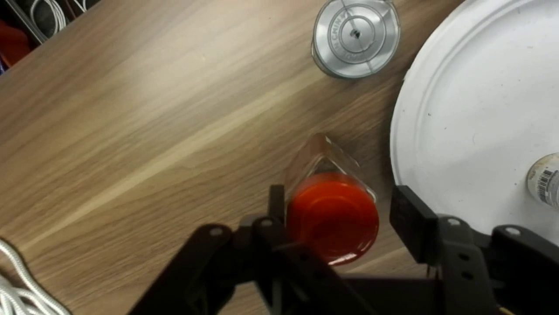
[request] What distance separates the plate @ 476,131 from the camera? Use centimetres. Number only.
[reply] 23.5
[request] distance from camera to the spot at 131,107? Use centimetres. Number only.
[reply] 25.5
[request] Estimate depth: the spot at 266,98. Use centimetres. Number only.
[reply] 24.4
[request] Estimate the camera's range to the spot at 483,211. Use centimetres. Number only.
[reply] 24.9
[request] For this image, determine the depth of the spot at 274,247. Use centimetres. Number only.
[reply] 10.1
